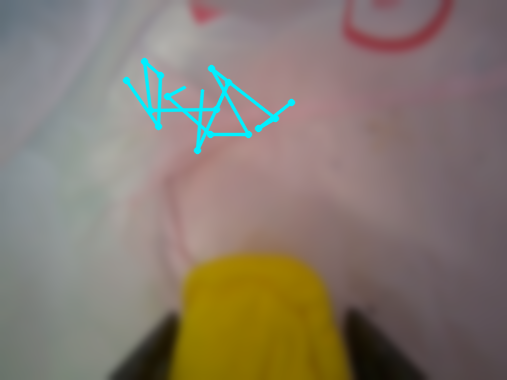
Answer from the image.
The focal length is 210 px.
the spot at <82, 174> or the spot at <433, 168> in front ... the spot at <433, 168>
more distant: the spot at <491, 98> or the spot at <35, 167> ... the spot at <35, 167>
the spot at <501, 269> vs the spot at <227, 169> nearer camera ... the spot at <501, 269>
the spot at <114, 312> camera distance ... 156 millimetres
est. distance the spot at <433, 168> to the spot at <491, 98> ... 40 millimetres
